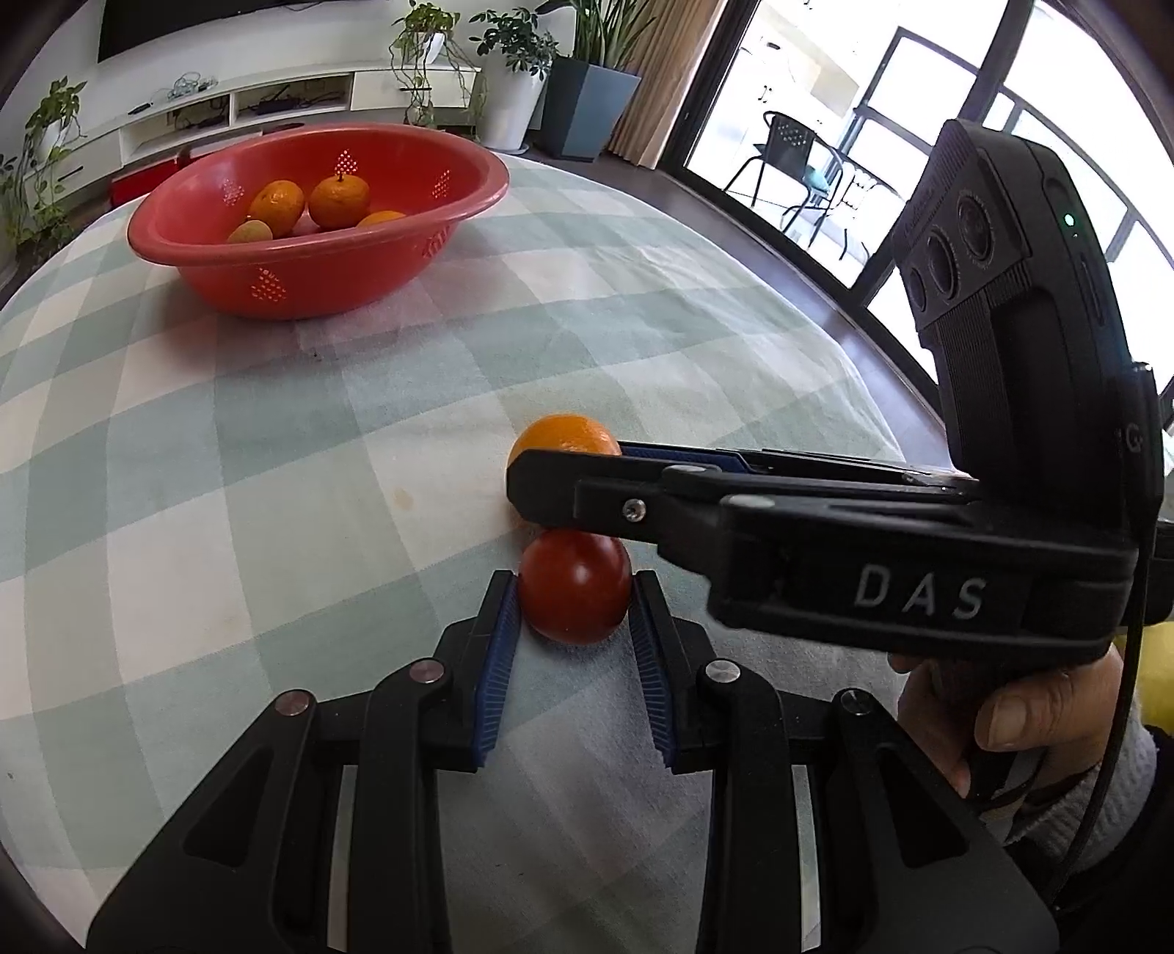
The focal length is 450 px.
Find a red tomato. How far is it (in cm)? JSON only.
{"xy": [572, 574], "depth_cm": 11.1}
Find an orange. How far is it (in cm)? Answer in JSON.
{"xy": [340, 200], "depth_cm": 20.2}
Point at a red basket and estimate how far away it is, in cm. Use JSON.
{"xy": [434, 177], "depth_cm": 22.3}
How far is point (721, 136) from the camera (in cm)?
209.6
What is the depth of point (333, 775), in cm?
6.1
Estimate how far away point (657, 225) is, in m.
0.344
